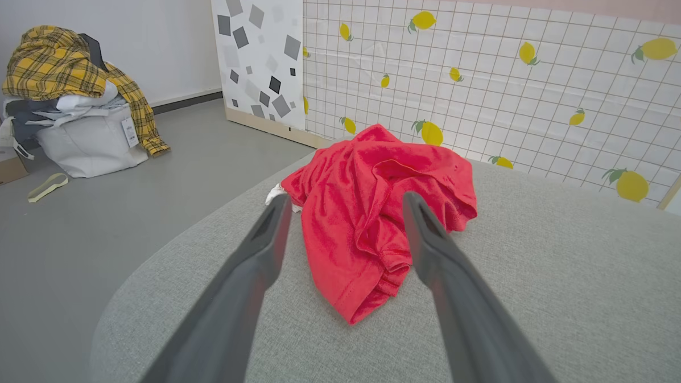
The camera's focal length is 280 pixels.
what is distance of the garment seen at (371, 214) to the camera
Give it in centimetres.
About 25.4 cm.

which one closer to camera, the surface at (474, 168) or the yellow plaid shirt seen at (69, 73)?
The surface at (474, 168).

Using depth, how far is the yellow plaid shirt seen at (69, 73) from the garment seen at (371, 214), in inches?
About 47.5 in.

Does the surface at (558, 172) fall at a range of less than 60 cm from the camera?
No.

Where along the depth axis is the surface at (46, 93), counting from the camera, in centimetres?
About 85.2 cm.

